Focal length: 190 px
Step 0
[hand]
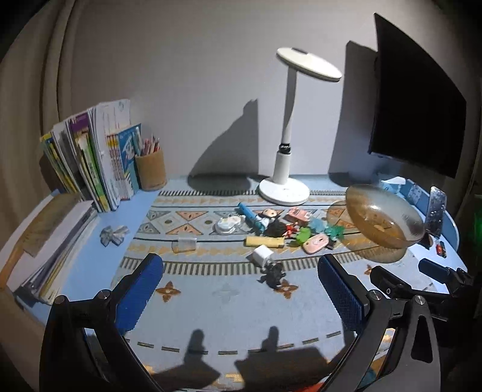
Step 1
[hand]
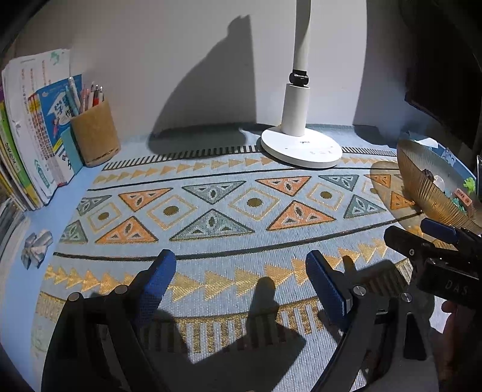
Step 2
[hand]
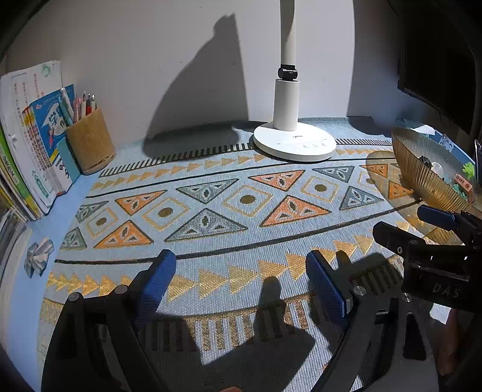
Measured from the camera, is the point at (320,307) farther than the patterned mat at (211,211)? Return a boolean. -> false
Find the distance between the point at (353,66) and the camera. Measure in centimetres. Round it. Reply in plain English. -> I'd say 30 cm.
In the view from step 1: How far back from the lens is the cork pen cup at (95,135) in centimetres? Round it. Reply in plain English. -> Looks like 27 cm.
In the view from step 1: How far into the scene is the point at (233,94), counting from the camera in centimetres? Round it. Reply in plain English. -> Looks like 34 cm.
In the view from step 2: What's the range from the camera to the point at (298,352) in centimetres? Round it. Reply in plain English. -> 9 cm or so.
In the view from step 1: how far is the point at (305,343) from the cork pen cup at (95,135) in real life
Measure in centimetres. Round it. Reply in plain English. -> Around 44 cm, point to point.
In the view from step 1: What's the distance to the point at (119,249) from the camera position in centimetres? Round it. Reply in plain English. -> Its depth is about 16 cm.
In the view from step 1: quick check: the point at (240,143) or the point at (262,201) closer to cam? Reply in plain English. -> I'd say the point at (262,201).
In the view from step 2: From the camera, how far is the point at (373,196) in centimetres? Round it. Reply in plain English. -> I'd estimate 21 cm.
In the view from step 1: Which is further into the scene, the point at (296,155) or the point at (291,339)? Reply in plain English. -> The point at (296,155), I'd say.
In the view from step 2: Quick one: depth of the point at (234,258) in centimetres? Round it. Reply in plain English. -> 16 cm or so.
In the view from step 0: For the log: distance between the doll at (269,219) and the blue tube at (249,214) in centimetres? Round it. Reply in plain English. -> My estimate is 5 cm.
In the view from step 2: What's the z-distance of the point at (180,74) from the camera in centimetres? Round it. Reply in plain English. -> Maybe 29 cm.
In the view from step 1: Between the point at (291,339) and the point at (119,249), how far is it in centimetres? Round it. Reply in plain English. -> It comes to 18 cm.
